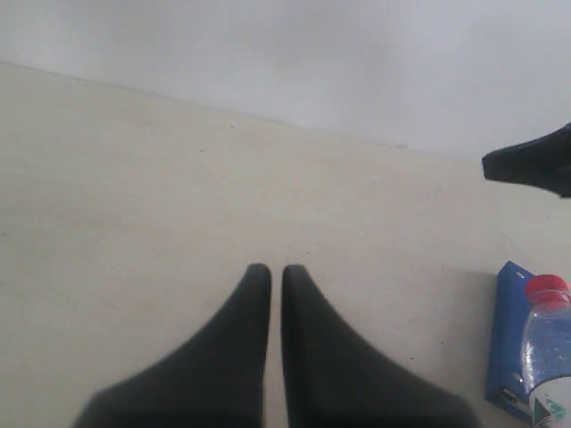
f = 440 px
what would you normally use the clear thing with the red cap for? it looks like a bottle, which is normally used for holding drinks like water.
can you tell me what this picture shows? a mostly empty pale wooden surface against a whitish wall, with dark gripper fingers at the bottom and a red-capped clear bottle, a blue object and a black pointed shape at the right edge.
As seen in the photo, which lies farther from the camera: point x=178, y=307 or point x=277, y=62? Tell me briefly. That's point x=277, y=62.
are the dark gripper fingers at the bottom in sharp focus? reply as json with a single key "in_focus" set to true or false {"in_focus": false}
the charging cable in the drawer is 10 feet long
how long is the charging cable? 10 feet
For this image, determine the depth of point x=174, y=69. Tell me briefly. Roughly 62.4 centimetres from the viewpoint.
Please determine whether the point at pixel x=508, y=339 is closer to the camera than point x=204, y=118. Yes.
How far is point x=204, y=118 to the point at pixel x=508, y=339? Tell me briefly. 46.7 centimetres or so.
